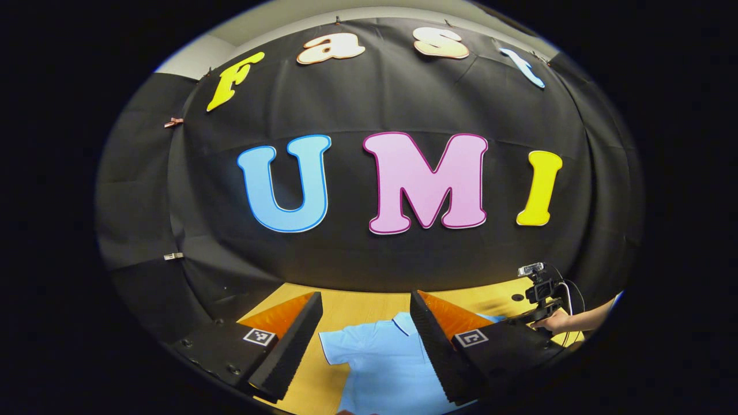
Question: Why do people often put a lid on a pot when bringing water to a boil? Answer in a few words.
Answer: To trap heat and boil faster

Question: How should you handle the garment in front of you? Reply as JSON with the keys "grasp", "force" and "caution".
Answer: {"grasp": "pinch an edge of the fabric, such as a sleeve or hem", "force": "gentle but firm enough not to slip", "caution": "lift slowly to avoid stretching or wrinkling it"}

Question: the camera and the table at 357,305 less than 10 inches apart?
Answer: no

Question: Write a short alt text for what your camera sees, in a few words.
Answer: Gripper facing colorful letters on black cloth

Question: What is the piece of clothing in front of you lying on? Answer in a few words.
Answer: A yellowish wooden table

